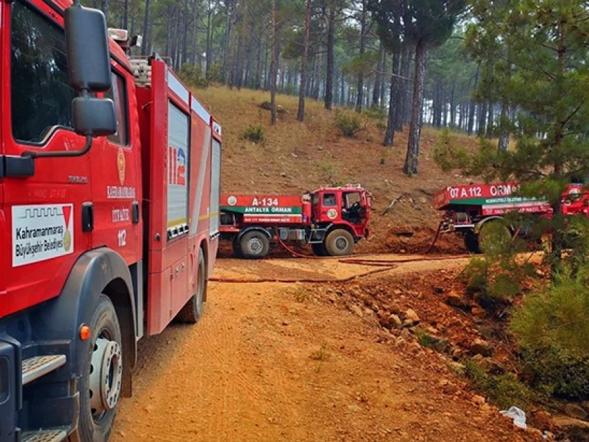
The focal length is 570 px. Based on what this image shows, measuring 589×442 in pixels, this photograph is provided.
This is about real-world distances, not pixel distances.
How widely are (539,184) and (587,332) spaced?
612 cm

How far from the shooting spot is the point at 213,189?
807 centimetres

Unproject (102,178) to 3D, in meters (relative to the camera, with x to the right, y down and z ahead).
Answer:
(-1.17, -0.26, 3.43)

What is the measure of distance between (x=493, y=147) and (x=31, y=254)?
10.4 metres

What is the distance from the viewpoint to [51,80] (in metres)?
2.87

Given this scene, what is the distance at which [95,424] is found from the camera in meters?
3.23

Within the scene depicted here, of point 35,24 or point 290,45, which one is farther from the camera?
point 290,45

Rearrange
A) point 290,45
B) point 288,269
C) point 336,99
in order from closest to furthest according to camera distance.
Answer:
point 288,269, point 290,45, point 336,99

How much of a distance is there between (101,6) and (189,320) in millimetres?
20467

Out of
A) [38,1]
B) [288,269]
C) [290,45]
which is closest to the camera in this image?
[38,1]

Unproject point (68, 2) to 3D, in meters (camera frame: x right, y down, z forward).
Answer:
(-1.31, -1.27, 3.27)

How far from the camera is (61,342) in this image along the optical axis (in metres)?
2.70

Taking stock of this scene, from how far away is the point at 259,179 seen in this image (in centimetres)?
2310

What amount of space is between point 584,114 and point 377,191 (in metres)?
13.1

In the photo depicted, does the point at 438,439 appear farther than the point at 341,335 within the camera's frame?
No

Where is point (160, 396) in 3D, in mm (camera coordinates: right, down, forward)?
(-1125, 1476, 4754)

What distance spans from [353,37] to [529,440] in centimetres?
3402

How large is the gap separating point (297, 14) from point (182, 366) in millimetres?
29543

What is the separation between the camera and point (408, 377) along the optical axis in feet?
20.0

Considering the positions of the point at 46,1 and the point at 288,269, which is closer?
the point at 46,1

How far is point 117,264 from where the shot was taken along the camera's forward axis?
350cm

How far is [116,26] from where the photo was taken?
3801cm

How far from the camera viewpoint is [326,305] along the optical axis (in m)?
9.32
